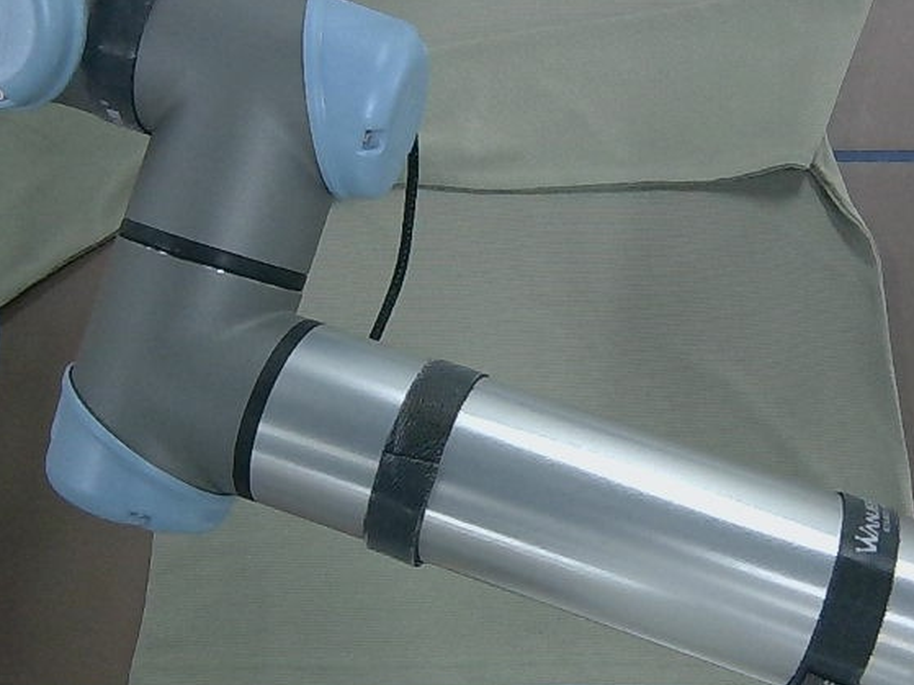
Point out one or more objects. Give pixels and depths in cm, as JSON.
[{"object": "olive green long-sleeve shirt", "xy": [631, 177], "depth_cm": 88.8}]
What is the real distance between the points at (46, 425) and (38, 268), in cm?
12.1
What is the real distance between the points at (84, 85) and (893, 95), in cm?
66.6
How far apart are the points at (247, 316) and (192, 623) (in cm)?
41.2
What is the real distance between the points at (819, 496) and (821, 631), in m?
0.050
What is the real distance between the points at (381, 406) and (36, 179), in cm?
59.3
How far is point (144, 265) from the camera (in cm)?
43.2
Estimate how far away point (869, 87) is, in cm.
92.7
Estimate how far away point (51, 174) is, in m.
0.887
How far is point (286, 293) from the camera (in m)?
0.451
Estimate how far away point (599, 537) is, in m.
0.407
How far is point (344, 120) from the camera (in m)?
0.432
